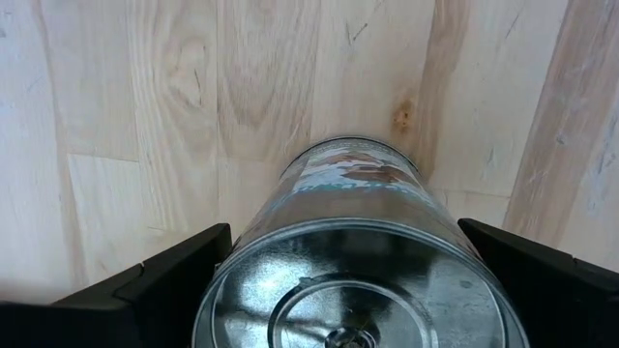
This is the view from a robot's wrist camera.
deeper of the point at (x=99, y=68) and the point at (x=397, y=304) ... the point at (x=99, y=68)
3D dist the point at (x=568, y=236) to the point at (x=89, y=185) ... 24.5 centimeters
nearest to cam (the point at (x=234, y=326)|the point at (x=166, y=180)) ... the point at (x=234, y=326)
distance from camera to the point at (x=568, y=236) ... 13.6 centimeters
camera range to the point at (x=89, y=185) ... 17.8 centimeters
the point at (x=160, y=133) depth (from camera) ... 15.8 centimeters
